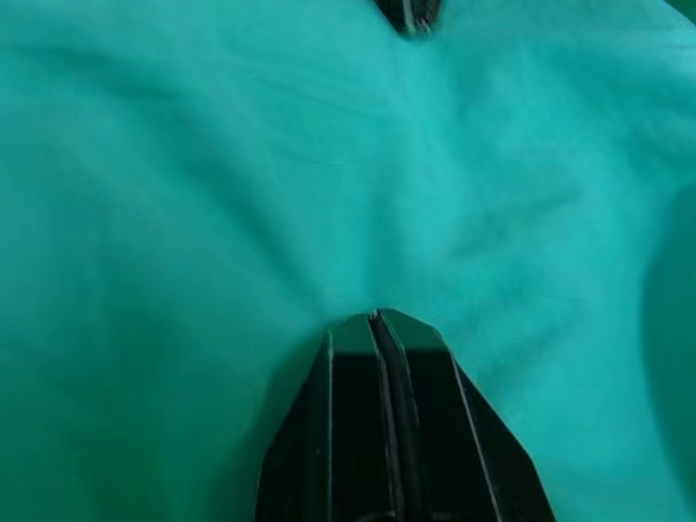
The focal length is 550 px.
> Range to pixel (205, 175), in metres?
0.098
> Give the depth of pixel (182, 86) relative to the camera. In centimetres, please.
10.2
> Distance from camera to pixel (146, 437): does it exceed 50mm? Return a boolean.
True
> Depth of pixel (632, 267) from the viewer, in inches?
4.4
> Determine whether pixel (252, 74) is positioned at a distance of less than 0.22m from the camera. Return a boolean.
True
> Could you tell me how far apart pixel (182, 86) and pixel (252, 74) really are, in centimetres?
1.5
